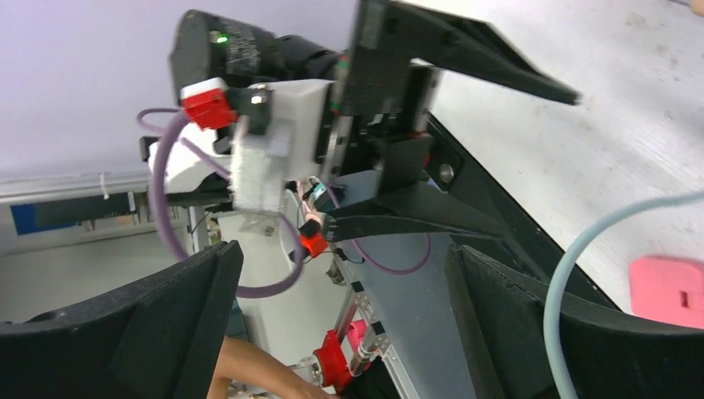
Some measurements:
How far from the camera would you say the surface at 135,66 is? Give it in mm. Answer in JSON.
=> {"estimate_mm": 626}
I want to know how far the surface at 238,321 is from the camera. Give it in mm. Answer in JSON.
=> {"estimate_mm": 2353}
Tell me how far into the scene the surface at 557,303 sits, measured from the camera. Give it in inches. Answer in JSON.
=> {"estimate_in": 3.1}
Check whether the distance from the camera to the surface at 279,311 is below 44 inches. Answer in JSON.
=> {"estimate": false}
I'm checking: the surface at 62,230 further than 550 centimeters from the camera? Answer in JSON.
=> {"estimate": false}
